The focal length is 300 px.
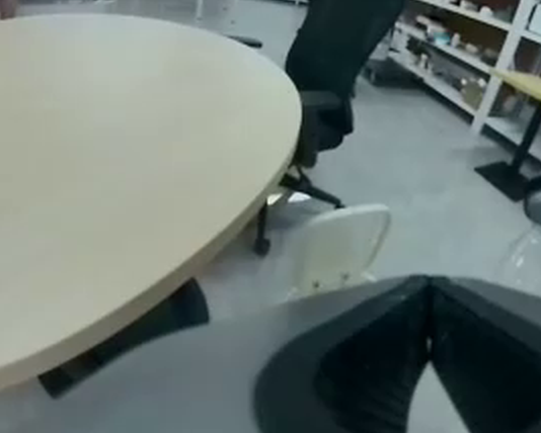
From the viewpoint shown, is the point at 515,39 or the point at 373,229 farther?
the point at 515,39

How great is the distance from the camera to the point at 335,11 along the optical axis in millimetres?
938

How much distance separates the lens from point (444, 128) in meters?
2.07

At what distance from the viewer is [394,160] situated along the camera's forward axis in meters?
1.66

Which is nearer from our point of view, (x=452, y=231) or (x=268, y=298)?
(x=268, y=298)

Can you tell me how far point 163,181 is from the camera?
0.33m

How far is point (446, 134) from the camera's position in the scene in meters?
1.99

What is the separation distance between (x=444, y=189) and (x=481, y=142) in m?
0.90

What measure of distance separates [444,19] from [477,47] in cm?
89.4

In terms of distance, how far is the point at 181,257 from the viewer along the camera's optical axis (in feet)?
0.87

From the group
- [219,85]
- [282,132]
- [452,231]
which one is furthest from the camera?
[452,231]

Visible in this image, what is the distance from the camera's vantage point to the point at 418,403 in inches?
31.51

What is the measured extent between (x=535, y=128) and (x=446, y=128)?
0.86 meters

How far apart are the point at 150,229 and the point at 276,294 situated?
81.9 centimetres

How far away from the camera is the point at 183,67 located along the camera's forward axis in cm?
56.1

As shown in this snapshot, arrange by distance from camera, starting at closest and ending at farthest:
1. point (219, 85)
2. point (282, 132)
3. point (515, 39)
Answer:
1. point (282, 132)
2. point (219, 85)
3. point (515, 39)

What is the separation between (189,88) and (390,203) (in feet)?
3.73

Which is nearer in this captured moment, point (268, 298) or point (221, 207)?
point (221, 207)

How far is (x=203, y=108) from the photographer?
0.45m

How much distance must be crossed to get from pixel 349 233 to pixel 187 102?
0.33m

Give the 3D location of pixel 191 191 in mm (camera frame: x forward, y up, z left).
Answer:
(322, 23, 77)

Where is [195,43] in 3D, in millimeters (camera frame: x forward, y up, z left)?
(677, 379, 200)

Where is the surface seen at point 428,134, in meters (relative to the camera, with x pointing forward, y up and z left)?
(1.958, 0.578, -1.119)
